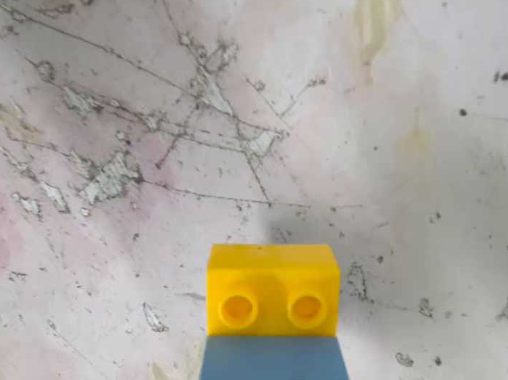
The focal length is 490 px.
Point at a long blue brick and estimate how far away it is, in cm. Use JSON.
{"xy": [238, 358], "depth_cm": 10.8}
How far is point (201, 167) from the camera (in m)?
0.190
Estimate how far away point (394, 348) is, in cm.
17.5
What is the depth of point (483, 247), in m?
0.154
